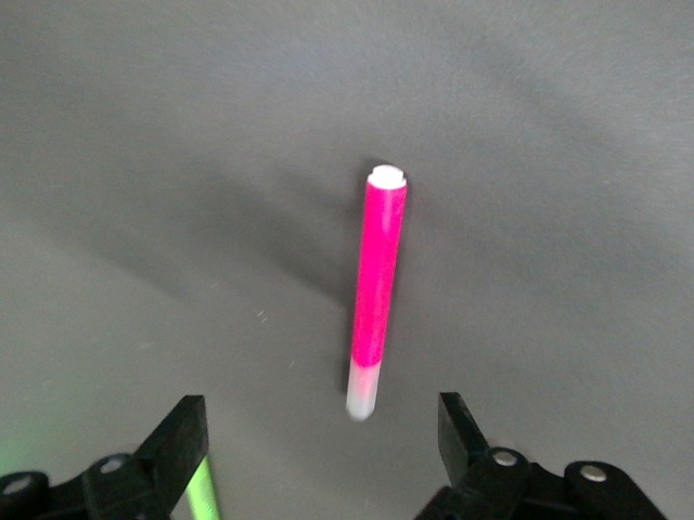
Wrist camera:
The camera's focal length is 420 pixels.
| the pink marker at 376,289 grip opening | 0.016 metres |
